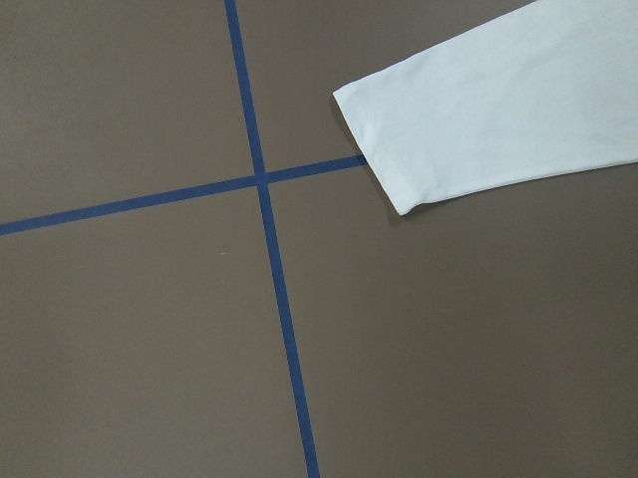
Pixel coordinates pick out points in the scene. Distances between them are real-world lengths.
Pixel (x=222, y=126) and pixel (x=402, y=113) are 6.4 inches apart.
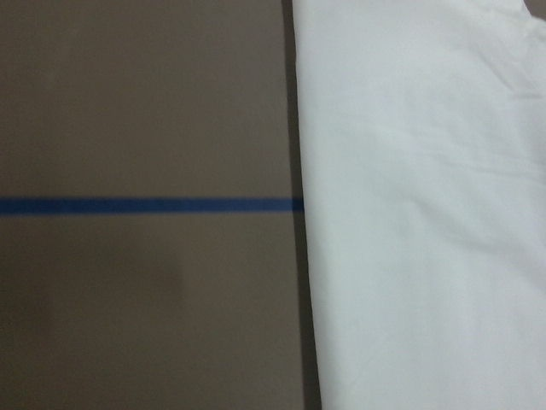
Pixel (x=216, y=72) and pixel (x=270, y=394) are 8.1 inches apart.
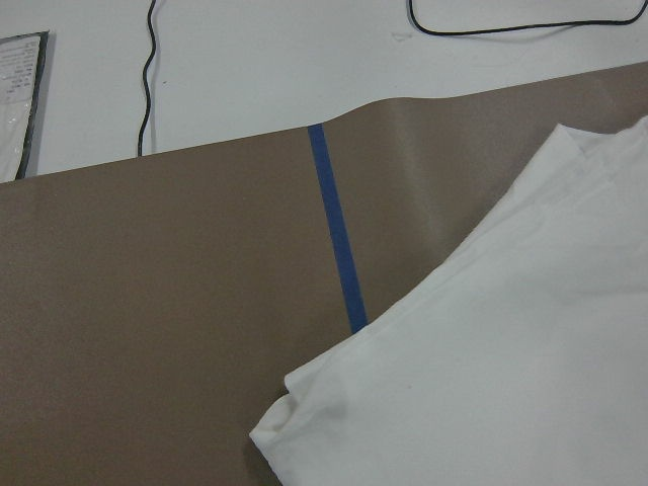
Pixel (x=315, y=374) and pixel (x=66, y=113) are 15.9 inches apart.
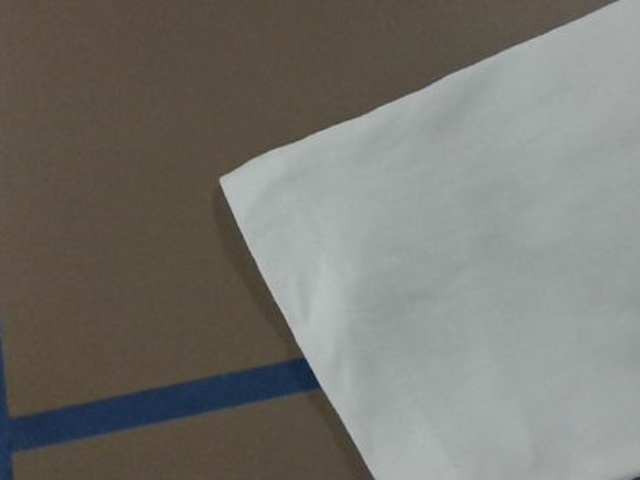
Pixel (x=622, y=113) and pixel (x=194, y=80) are 5.5 inches apart.
